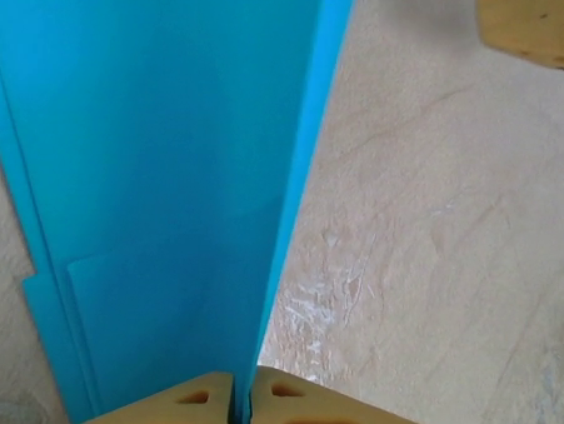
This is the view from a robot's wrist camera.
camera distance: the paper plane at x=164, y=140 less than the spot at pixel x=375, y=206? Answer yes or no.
Yes
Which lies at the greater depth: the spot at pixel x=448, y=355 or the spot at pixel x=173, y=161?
The spot at pixel x=448, y=355
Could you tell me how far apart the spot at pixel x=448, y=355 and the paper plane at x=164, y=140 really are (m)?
Approx. 0.113 m
